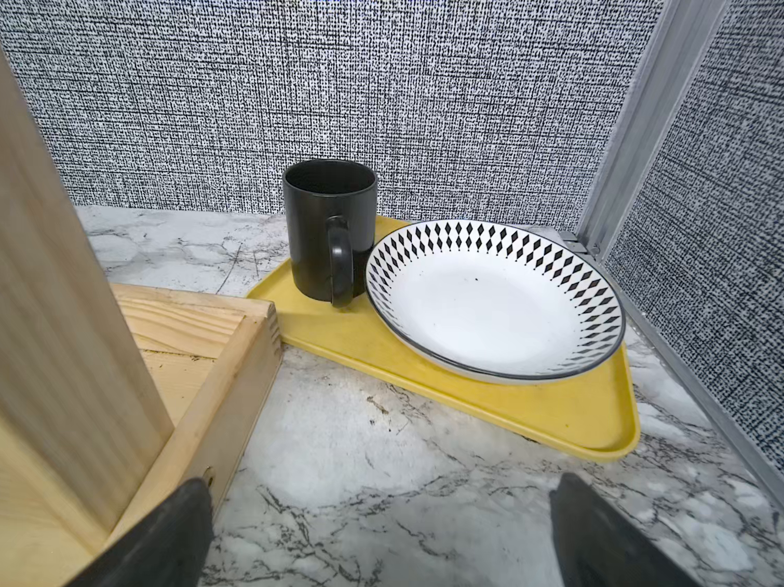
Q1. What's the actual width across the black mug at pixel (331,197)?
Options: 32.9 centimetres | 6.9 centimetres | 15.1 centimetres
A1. 6.9 centimetres

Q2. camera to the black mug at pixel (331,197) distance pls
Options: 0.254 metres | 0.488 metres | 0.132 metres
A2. 0.254 metres

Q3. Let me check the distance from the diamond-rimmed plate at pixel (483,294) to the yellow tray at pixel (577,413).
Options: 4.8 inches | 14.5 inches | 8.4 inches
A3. 4.8 inches

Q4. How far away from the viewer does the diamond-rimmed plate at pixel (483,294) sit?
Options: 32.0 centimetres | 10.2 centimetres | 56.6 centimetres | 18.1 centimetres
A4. 32.0 centimetres

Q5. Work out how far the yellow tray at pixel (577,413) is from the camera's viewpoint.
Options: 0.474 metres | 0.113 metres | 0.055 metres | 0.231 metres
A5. 0.231 metres

